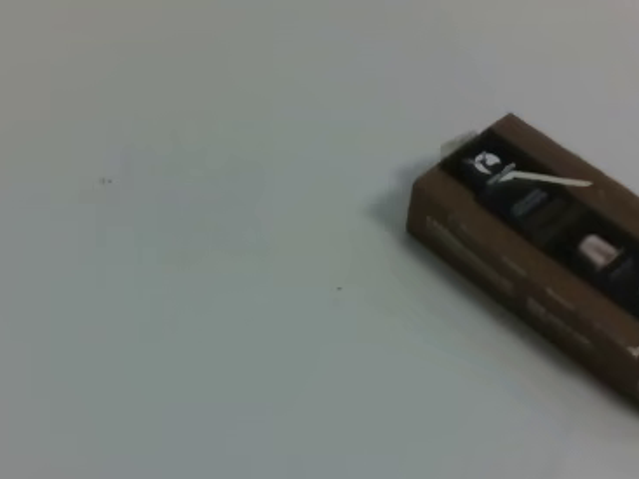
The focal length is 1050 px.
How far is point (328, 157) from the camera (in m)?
0.53
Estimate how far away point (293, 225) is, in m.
0.50
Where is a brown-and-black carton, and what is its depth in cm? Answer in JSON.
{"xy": [615, 281], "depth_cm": 44.8}
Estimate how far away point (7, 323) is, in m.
0.46
